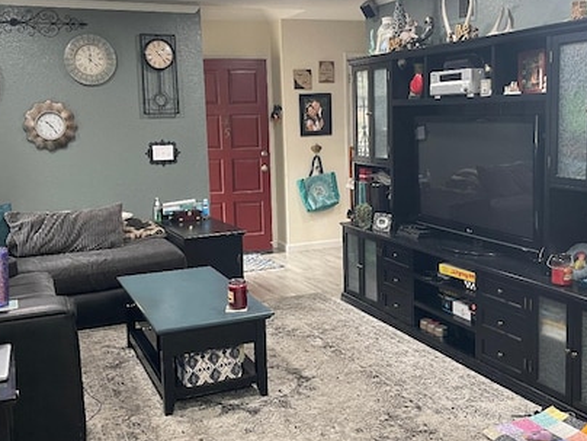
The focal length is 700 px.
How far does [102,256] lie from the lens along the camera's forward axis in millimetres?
5173

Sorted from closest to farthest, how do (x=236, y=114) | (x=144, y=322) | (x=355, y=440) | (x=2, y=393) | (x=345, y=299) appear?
(x=2, y=393)
(x=355, y=440)
(x=144, y=322)
(x=345, y=299)
(x=236, y=114)

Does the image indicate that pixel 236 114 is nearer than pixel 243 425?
No

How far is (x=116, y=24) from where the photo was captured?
19.7ft

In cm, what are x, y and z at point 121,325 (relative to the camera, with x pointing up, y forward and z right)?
(-76, 519, -124)

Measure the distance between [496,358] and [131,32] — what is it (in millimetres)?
4082

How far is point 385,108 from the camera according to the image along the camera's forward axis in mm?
5015

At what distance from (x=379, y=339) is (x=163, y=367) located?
165 centimetres

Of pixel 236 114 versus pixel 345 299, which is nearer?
pixel 345 299

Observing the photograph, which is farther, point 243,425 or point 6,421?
point 243,425

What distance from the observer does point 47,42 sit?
5811mm

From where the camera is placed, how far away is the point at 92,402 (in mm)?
3782

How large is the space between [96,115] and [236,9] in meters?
1.65

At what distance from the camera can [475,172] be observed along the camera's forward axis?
4.25 metres

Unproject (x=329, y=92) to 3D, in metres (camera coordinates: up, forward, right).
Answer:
(1.38, 7.53, 0.39)

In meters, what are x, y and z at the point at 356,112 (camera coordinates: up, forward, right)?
(0.83, 5.39, 0.49)

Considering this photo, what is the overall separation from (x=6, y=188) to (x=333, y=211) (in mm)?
3393

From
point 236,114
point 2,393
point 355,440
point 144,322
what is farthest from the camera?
point 236,114

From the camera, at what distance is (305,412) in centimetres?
357

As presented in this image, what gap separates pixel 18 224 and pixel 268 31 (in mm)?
3471

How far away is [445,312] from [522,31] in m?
1.78

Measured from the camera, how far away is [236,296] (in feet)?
11.9

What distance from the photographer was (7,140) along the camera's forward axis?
5810 millimetres
